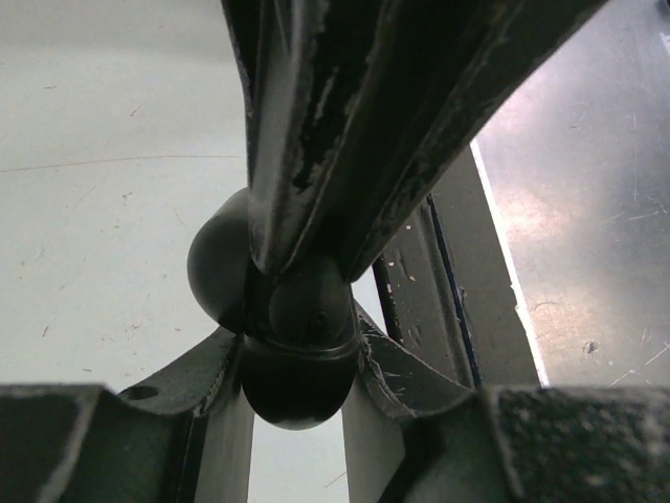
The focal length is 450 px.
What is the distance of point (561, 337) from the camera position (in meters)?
0.411

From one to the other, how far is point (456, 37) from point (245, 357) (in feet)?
0.236

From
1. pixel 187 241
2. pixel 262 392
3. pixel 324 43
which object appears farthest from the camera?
pixel 187 241

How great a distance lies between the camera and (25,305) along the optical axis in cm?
28.4

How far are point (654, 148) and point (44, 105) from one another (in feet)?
2.021

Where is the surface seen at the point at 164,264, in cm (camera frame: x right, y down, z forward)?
(-12.5, 1.0, 32.2)

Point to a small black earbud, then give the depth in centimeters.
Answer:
(310, 304), 8.0 centimeters

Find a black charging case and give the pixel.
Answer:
[294,393]

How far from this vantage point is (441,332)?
0.374 metres

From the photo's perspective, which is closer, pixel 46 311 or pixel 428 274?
pixel 46 311

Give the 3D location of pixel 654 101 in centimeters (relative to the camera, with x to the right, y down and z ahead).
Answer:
(37.9, -17.8, 55.5)

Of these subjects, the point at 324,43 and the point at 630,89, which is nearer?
the point at 324,43

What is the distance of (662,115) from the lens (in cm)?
55.1

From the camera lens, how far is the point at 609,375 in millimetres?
416

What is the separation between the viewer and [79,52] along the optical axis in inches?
13.67

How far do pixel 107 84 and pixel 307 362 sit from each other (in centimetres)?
34.7

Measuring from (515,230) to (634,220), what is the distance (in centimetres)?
15.3

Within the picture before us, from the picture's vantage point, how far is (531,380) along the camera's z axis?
38.5cm

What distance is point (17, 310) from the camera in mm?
282
